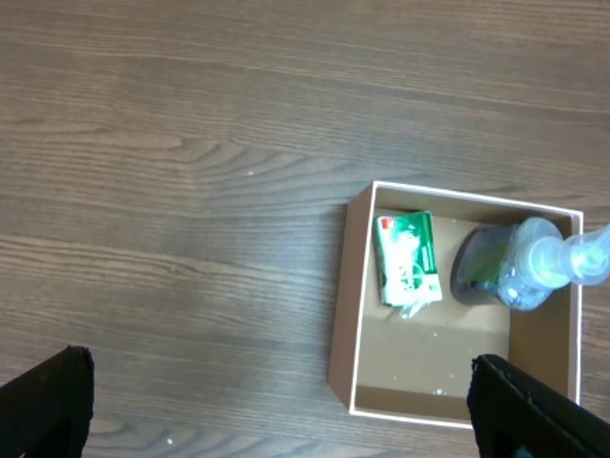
The left/right gap between the gripper fingers and the bottle measures 18.7 cm right.
From the fingertips, the distance to the green Dettol soap pack comes to 36.8 cm.
